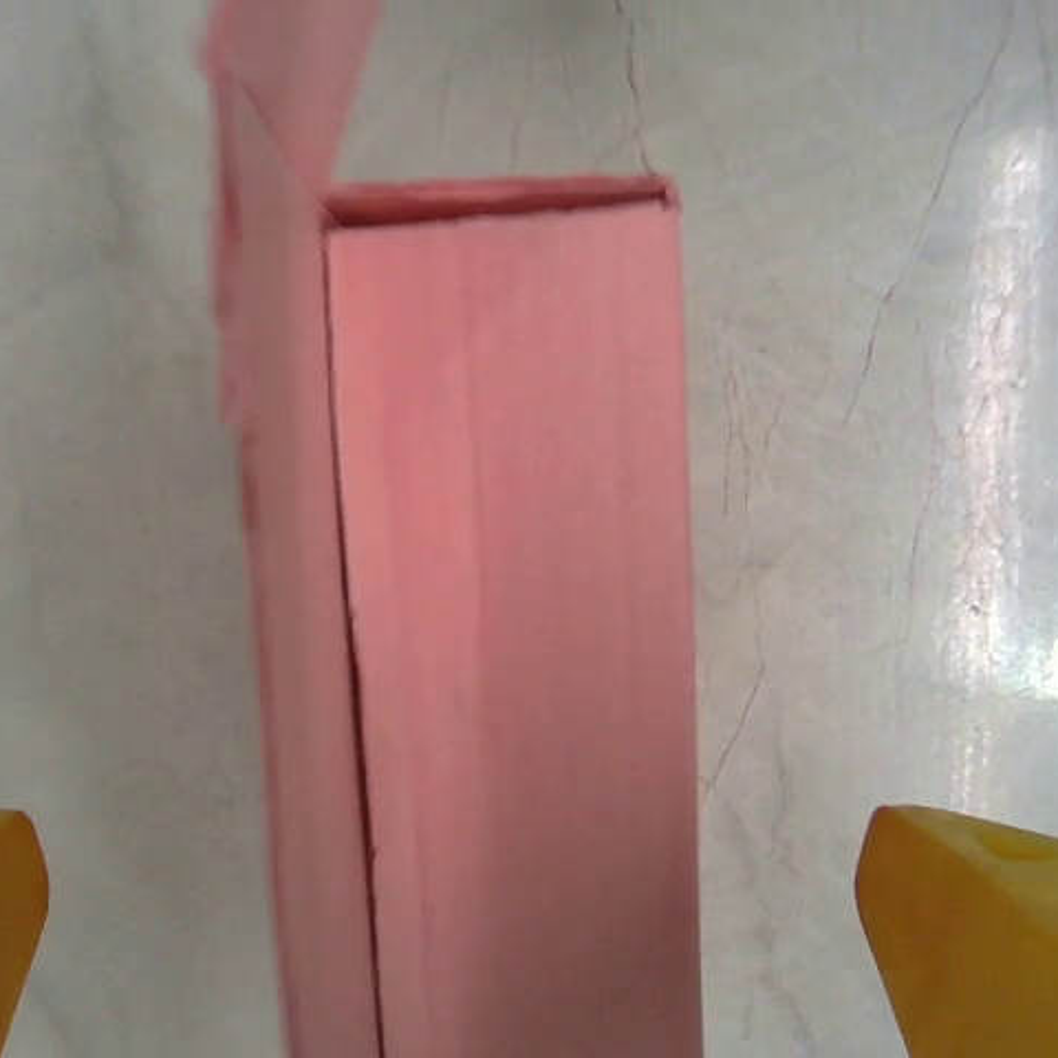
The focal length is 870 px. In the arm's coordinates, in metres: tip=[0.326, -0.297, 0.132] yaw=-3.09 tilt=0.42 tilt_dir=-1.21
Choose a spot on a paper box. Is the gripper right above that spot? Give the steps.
Paper box: at (510, 552)
Going straight down, the gripper lands at: (453, 843)
Error right in the picture ≈ 0.006 m
Error up in the picture ≈ 0.033 m
Picture right, in the arm's axes = (cos(yaw), sin(yaw)) = (cos(-3.09), sin(-3.09)) = (-0.999, -0.052)
Picture up, in the arm's axes = (-sin(yaw), cos(yaw)) = (0.052, -0.999)
Move = error right · picture right + error up · picture up = 0.006 · (-0.999, -0.052) + 0.033 · (0.052, -0.999) = (-0.004, -0.033) m
Target = tip + move = (0.326, -0.297) + (-0.004, -0.033) = (0.322, -0.330) m
Length of the move = √((-0.004)² + (-0.033)²) = 0.033 m
Lined up (within 0.02 m)? 0.033 ≥ 0.02, so no
